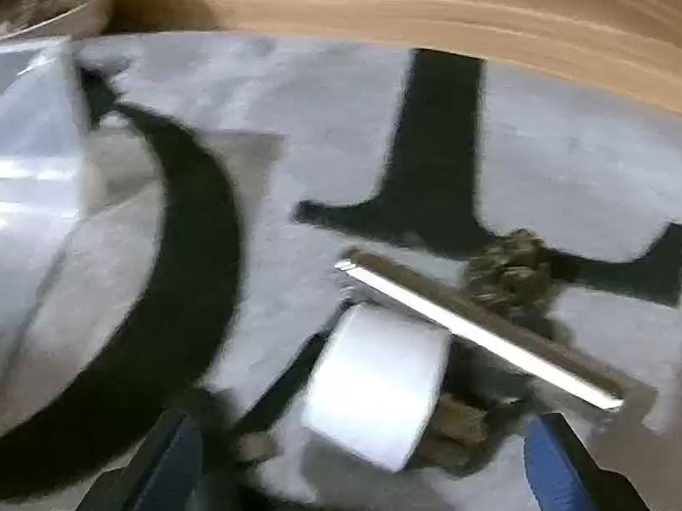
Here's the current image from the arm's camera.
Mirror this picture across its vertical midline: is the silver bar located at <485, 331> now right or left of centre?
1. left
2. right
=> 1. left
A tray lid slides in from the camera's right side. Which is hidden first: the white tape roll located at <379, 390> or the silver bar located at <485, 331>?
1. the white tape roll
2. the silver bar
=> 2. the silver bar
